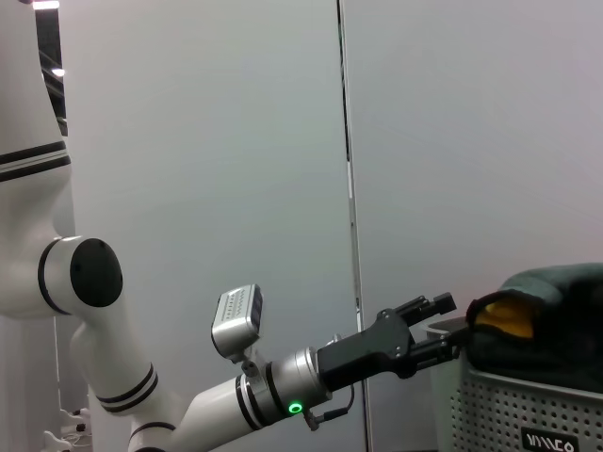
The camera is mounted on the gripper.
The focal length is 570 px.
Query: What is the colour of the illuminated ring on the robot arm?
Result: Green
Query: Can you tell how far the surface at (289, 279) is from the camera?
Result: Somewhere near 75.6 cm.
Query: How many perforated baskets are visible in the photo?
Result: There is one perforated basket visible.
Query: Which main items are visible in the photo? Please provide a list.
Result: Robot arm, gripper, camera, basket, fabric items, wall panels
